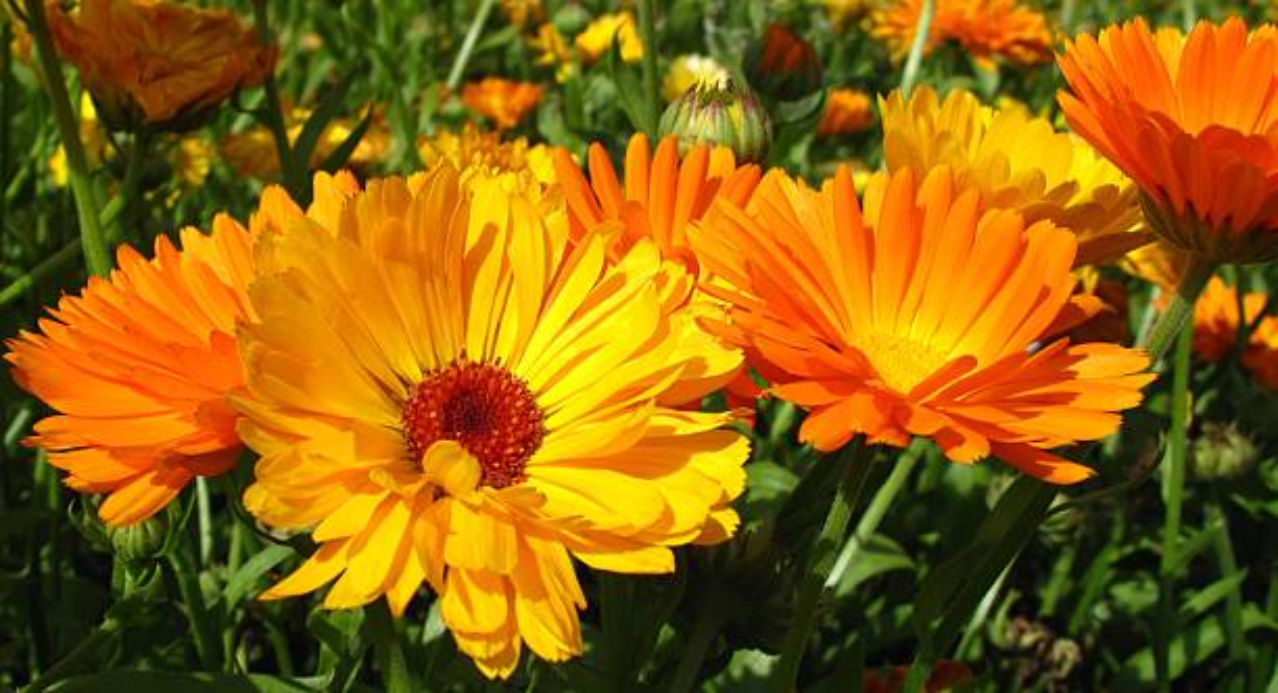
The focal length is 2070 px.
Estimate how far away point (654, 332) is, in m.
0.24
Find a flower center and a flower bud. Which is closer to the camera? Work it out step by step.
Flower center: pixel (477, 418), depth ≈ 26.5 cm
Flower bud: pixel (719, 120), depth ≈ 32.5 cm
Depths: 26.5 < 32.5
Answer: flower center
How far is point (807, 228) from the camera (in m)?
0.26
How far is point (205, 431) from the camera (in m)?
0.23
